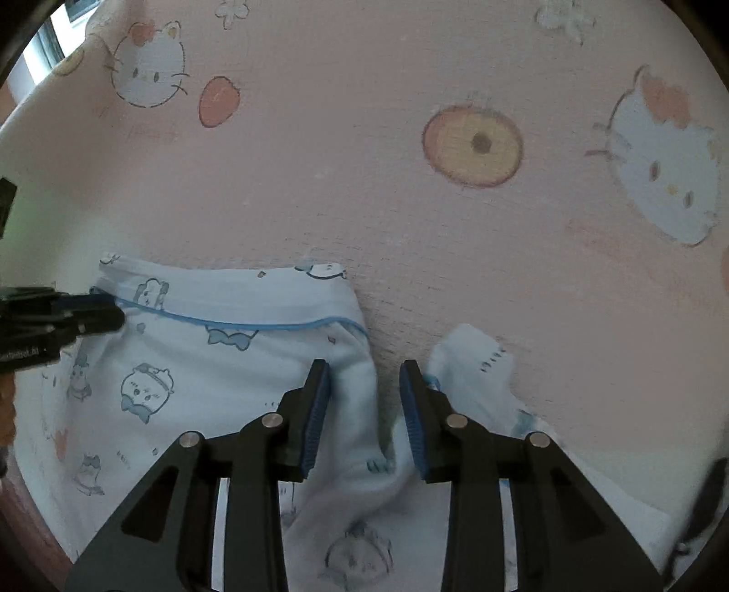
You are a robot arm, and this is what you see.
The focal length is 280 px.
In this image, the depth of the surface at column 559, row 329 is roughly 120 mm.
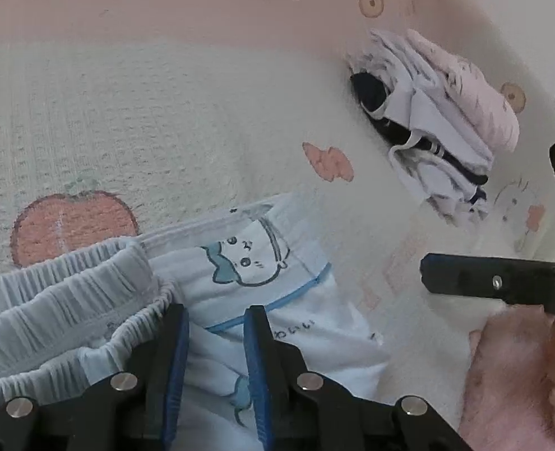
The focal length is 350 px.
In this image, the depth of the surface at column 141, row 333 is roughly 91 mm.
